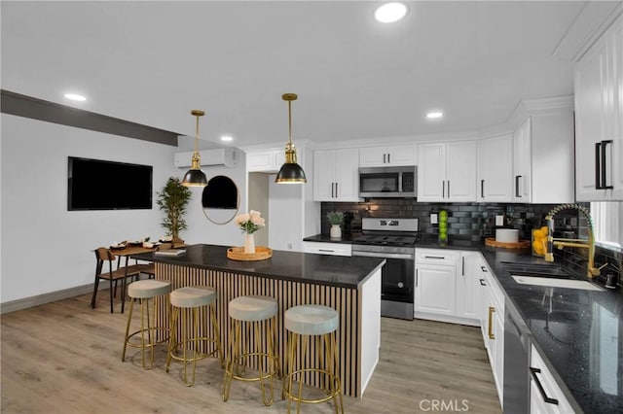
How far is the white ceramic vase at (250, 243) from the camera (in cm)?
279.7
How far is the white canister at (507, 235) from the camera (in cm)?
349.8
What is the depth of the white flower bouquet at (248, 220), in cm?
276.8
